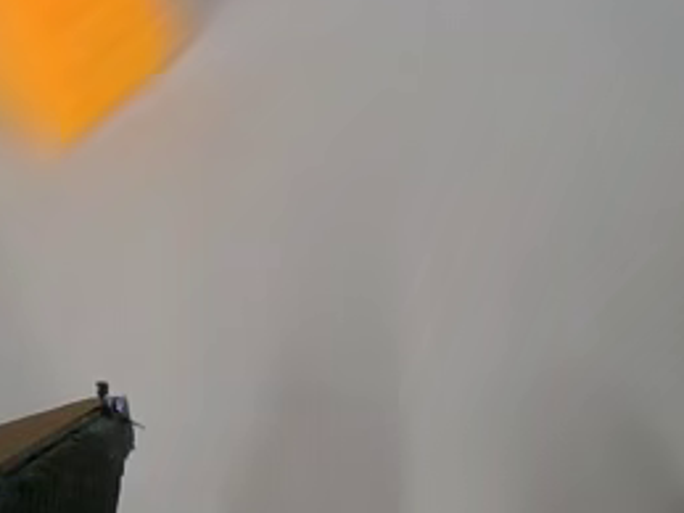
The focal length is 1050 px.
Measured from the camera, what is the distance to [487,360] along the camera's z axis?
0.140m

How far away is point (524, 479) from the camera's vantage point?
126 mm

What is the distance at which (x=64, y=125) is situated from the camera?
0.180 m

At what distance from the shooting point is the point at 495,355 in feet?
0.460

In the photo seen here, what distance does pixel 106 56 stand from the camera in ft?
0.590

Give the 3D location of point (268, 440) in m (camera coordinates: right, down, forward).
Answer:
(-0.009, 0.024, 0.134)

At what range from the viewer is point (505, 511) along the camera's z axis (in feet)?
0.405

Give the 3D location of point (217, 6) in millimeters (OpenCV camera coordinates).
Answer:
(-23, -47, 207)

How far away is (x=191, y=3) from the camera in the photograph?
0.686 feet

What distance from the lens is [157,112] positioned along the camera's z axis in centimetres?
18.7

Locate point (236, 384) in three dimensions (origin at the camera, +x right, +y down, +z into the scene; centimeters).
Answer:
(-1.4, 1.7, 14.2)

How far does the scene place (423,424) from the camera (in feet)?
0.439

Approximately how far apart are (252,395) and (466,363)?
29mm
